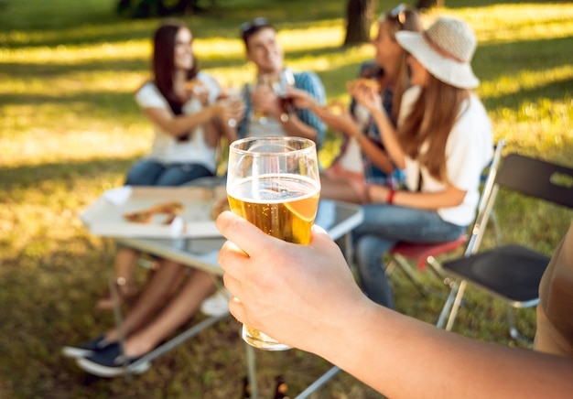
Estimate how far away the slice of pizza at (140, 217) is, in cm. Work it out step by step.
Endpoints: (123, 215), (151, 217)
Real size ≈ 11.6 cm
Size in the image = √((151 − 123)² + (217 − 215)²) = 28 px
Focal length ≈ 590 px
Depth = focal length × real size ÷ size in the image = 590 × 11.6 ÷ 28 = 244.4 cm
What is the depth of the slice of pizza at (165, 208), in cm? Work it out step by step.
Endpoints: (151, 208), (184, 209)
Real size ≈ 14.4 cm
Size in the image = √((184 − 151)² + (209 − 208)²) = 33 px
Depth = focal length × real size ÷ size in the image = 590 × 14.4 ÷ 33 = 257.5 cm
